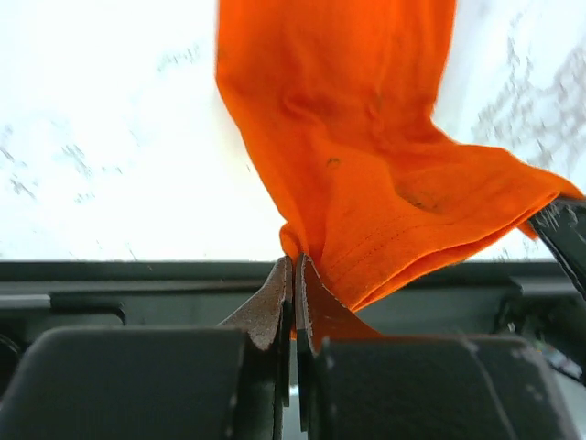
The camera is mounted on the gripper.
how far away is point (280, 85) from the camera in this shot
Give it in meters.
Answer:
0.25 m
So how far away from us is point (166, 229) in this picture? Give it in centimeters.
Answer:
28 cm
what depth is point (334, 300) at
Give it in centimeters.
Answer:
10 cm
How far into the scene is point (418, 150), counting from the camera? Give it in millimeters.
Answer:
269 mm
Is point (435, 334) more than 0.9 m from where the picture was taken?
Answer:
nope
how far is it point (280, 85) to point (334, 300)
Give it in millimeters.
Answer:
197 mm
